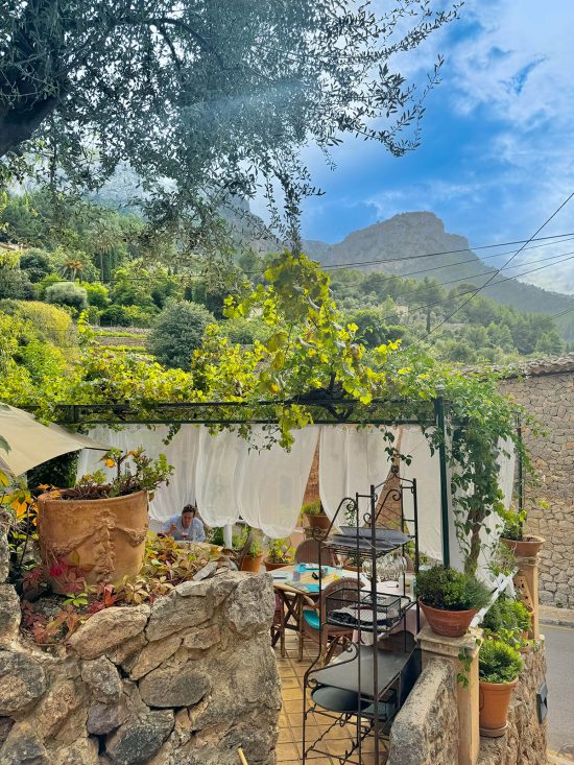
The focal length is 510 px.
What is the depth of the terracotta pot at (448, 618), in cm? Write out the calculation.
Edge pixels: (419, 604), (477, 611)
Actual size ≈ 36.7 cm
Size in the image = sqrt((477 - 419)^2 + (611 - 604)^2) = 58 px
Depth = focal length * actual size / size in the image = 510 * 36.7 / 58 = 322.7 cm
